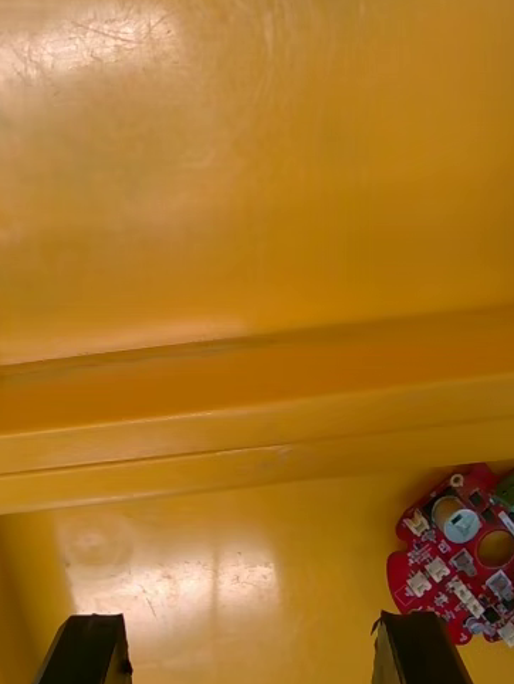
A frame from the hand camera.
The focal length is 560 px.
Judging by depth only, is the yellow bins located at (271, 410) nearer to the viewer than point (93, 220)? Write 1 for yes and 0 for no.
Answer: 1
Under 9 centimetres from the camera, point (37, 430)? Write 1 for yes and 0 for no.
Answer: 0
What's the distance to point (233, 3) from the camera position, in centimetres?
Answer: around 20.3 centimetres
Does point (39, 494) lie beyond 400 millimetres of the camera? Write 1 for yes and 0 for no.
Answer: 0
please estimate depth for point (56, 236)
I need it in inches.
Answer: around 8.9 inches
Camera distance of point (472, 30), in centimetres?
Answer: around 20.5 centimetres
